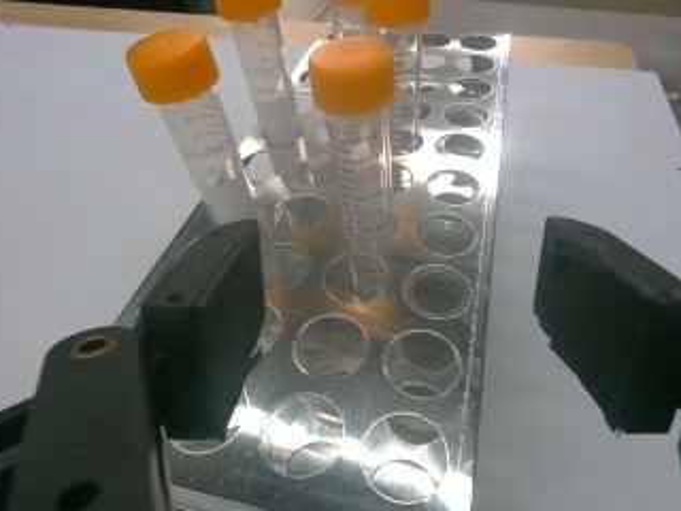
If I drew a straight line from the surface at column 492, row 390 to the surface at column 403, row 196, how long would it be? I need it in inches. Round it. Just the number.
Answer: 4
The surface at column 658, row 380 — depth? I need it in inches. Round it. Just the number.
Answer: 3
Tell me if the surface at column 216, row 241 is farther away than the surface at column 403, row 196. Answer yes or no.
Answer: no
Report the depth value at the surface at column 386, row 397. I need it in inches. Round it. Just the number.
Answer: 4
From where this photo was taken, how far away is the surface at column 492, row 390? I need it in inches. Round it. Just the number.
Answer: 7
